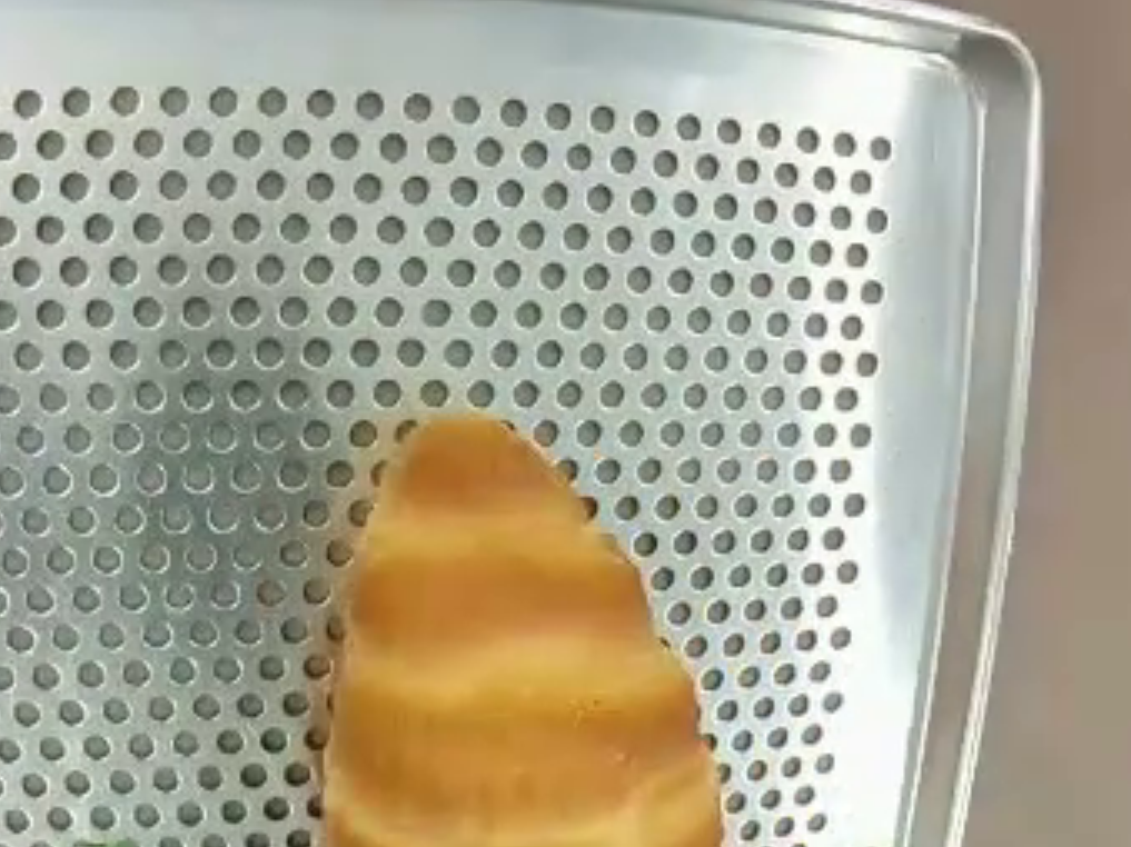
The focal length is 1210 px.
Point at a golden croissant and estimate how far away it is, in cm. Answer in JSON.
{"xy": [522, 771], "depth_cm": 17.8}
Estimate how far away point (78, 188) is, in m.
0.186
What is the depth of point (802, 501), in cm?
22.8
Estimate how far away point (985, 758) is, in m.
0.257
